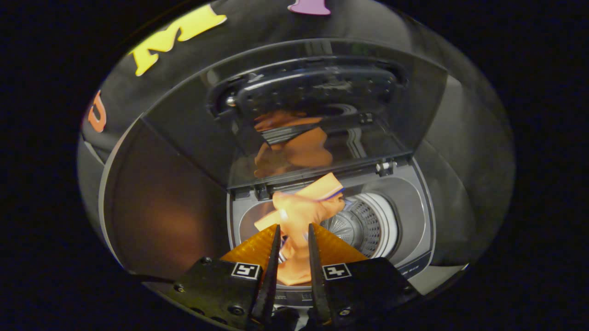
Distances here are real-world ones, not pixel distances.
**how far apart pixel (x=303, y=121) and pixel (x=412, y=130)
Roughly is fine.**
184 millimetres

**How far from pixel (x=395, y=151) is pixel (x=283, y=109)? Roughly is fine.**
211 millimetres

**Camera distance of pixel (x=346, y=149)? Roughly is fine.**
206 millimetres

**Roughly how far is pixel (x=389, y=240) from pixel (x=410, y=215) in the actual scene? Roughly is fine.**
71 millimetres

